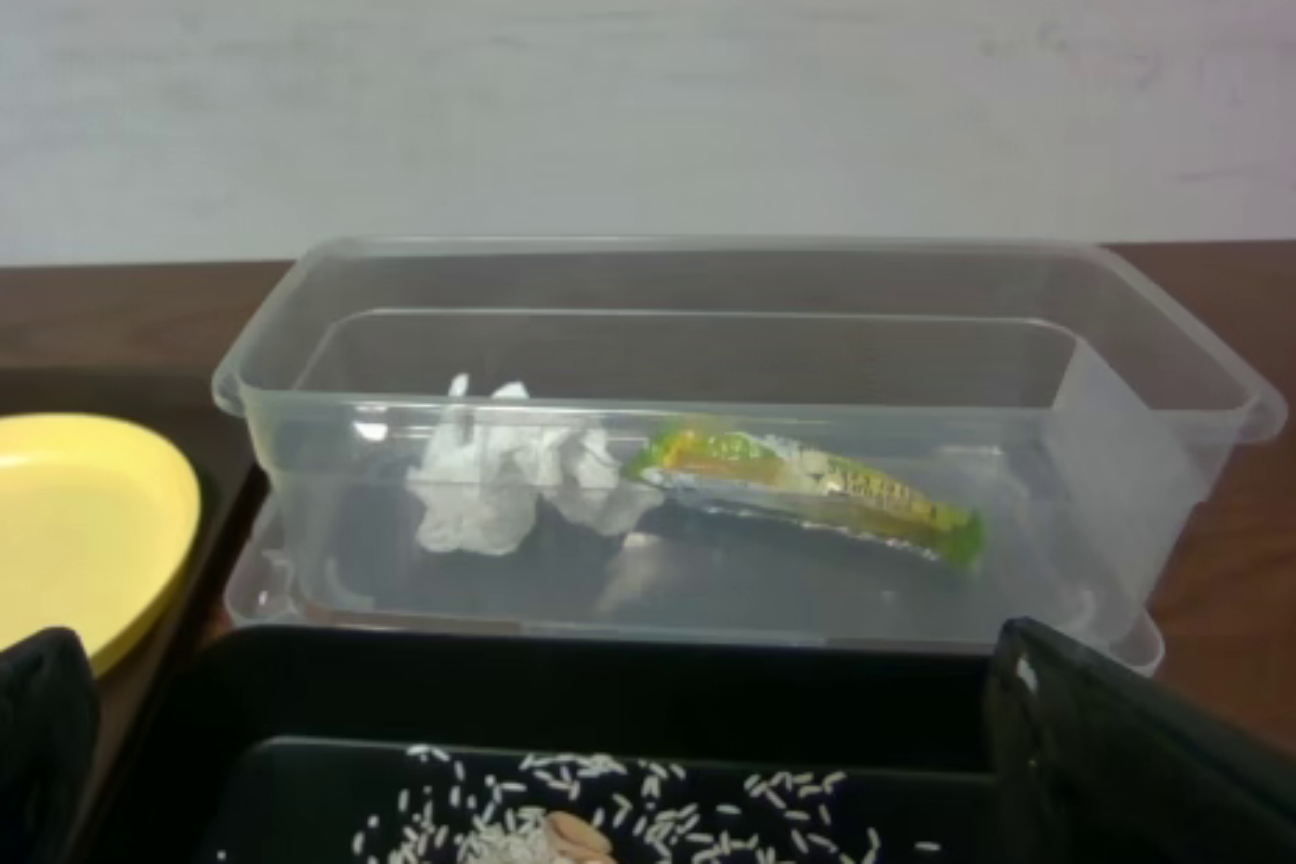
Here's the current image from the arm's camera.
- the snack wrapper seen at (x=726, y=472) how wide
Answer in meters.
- roughly 0.025 m
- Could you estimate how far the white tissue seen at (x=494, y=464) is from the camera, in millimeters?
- Roughly 285 mm.
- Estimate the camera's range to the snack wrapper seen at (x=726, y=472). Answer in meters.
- Roughly 0.282 m.
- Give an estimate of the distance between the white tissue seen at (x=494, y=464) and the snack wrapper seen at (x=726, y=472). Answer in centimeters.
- roughly 7.2 cm
